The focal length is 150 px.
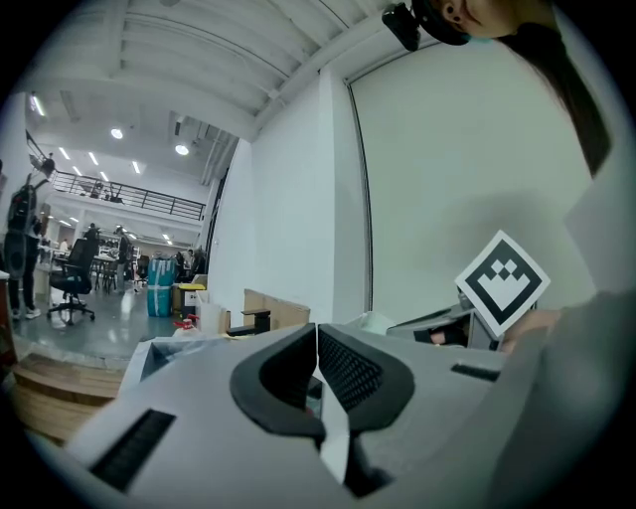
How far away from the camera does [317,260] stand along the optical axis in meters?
0.476

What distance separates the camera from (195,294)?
1.802 m

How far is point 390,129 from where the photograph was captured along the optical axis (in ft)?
1.906

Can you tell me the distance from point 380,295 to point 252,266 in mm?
707

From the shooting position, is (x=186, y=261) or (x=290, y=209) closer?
(x=290, y=209)

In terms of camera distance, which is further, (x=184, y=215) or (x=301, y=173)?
(x=184, y=215)

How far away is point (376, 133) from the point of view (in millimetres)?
631

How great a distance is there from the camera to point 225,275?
4.297 ft

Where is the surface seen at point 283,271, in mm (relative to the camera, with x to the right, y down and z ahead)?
(-140, 83, 619)

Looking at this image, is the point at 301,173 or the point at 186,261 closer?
the point at 301,173

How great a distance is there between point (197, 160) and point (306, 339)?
7.476m

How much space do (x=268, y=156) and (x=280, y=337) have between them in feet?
4.310

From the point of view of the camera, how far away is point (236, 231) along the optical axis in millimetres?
1250

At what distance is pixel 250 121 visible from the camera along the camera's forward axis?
55.13 inches

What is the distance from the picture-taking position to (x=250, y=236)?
3.165 feet

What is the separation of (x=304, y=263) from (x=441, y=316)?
440 millimetres

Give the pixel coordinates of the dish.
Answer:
[377,321]

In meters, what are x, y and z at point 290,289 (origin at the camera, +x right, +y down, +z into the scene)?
(-0.102, 0.146, 0.565)
